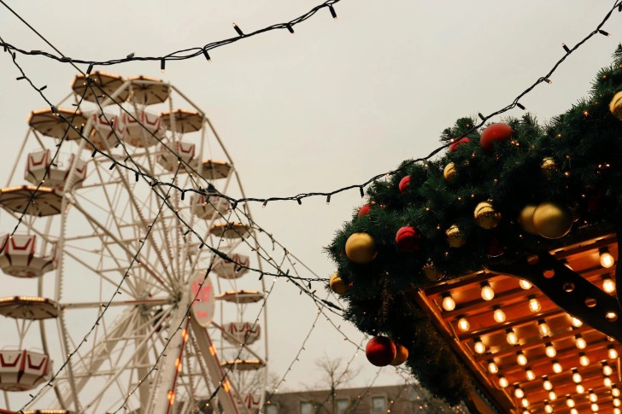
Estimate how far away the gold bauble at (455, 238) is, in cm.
374.2
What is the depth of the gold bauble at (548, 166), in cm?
349.4
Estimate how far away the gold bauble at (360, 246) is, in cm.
407.4
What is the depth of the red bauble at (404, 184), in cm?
439.8
